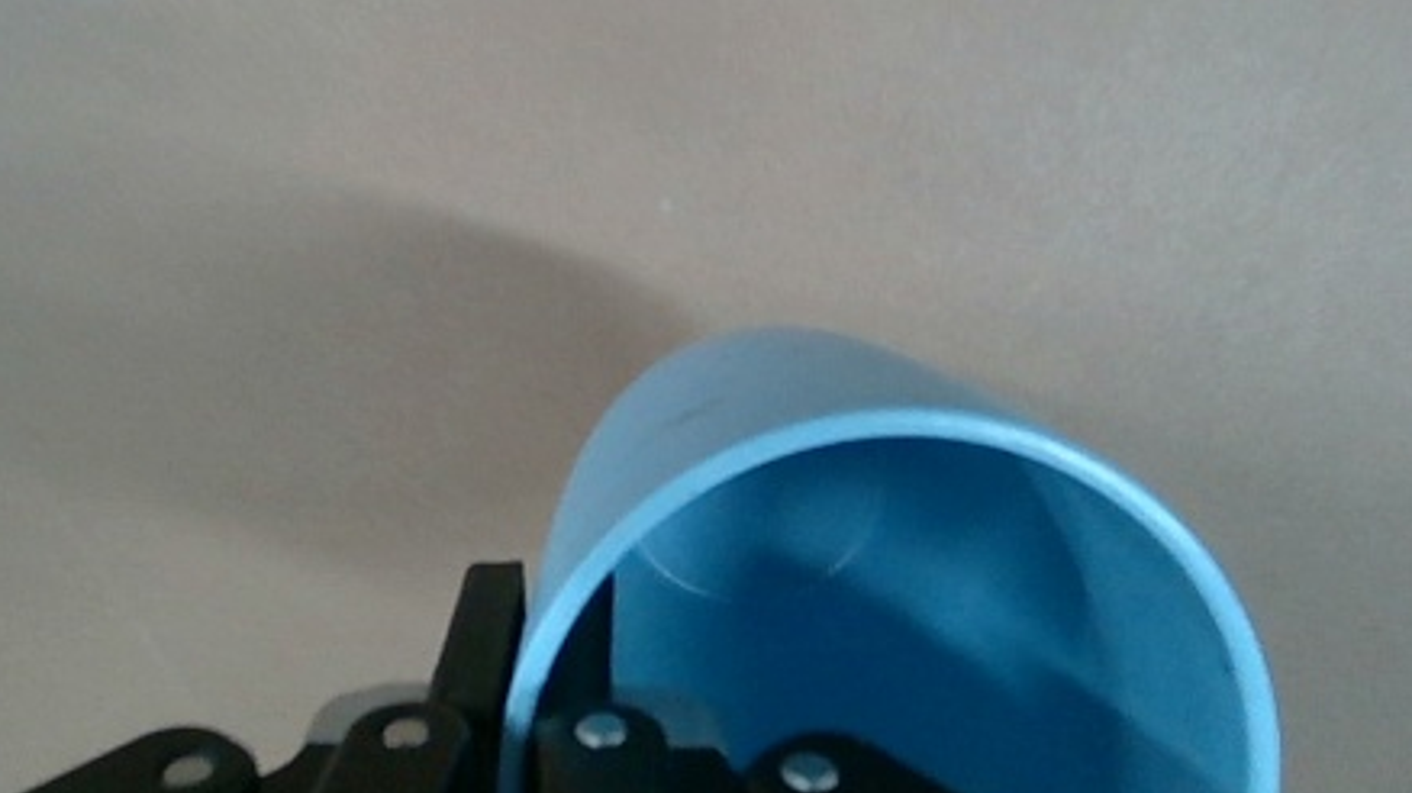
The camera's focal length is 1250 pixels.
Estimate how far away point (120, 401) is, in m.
0.260
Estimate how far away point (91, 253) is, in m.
0.257
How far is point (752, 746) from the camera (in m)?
0.192
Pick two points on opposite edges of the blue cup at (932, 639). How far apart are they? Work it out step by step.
Actual span: about 7.4 cm
Edges: (527, 637), (1256, 641)
Apparent span = sqrt((1256 - 527)^2 + (641 - 637)^2) = 729 px
